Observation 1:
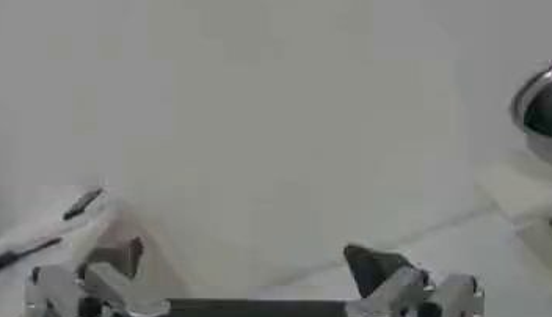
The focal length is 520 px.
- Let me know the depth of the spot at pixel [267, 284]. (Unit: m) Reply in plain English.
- Roughly 0.767 m.
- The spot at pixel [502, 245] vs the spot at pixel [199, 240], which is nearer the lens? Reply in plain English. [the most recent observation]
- The spot at pixel [502, 245] is closer to the camera.
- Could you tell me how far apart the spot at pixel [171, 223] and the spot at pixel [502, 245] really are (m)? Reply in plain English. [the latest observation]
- 0.437 m or so.
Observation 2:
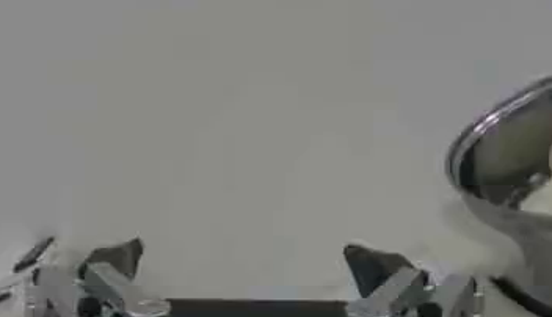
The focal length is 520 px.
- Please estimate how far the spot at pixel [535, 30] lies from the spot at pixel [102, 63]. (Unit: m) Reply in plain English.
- Somewhere around 0.554 m.
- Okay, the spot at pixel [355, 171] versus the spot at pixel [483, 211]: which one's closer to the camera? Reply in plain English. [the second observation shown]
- Going with the spot at pixel [483, 211].
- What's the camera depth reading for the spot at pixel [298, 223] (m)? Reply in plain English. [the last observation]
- Depth: 0.737 m.
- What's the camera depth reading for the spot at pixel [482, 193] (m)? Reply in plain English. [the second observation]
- Approximately 0.427 m.
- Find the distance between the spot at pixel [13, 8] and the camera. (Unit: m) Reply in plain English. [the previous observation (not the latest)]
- About 0.708 m from the camera.
